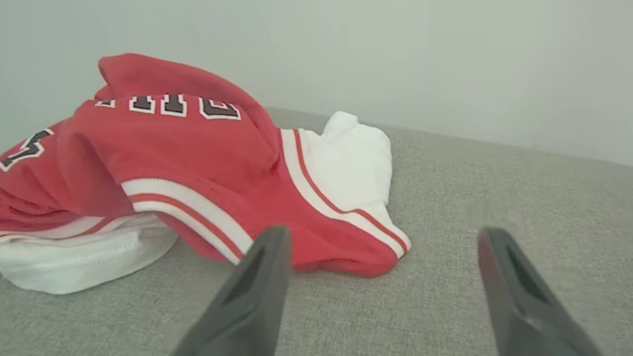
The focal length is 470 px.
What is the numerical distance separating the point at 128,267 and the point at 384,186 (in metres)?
0.163

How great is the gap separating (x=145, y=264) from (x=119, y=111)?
80mm

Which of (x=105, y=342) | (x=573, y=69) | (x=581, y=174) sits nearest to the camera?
(x=105, y=342)

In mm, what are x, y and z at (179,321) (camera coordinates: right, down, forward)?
(-65, 68, 221)

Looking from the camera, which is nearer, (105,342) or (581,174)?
(105,342)

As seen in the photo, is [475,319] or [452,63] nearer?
[475,319]

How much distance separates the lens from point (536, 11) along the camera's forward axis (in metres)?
0.523

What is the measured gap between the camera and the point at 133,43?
0.662 m

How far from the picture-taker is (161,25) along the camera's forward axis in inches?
25.35

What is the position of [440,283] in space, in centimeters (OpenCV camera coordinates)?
(6.6, 5.6, 23.8)

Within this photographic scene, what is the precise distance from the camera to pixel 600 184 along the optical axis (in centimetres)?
34.5

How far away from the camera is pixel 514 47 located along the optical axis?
545 mm

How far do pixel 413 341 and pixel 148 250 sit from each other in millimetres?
145

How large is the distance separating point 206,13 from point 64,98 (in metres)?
0.271

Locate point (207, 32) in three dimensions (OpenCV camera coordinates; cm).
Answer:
(-13.6, -18.6, 63.2)

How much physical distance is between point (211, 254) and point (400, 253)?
9.9 centimetres

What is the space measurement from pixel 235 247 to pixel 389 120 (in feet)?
1.404

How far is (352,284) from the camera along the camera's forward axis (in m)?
0.238

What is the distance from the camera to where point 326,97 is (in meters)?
0.631

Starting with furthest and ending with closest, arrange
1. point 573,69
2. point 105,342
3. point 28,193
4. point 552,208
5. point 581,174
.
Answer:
point 573,69
point 581,174
point 552,208
point 28,193
point 105,342

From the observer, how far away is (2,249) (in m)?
0.233

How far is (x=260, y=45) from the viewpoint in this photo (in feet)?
2.041

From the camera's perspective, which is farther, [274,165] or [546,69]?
[546,69]
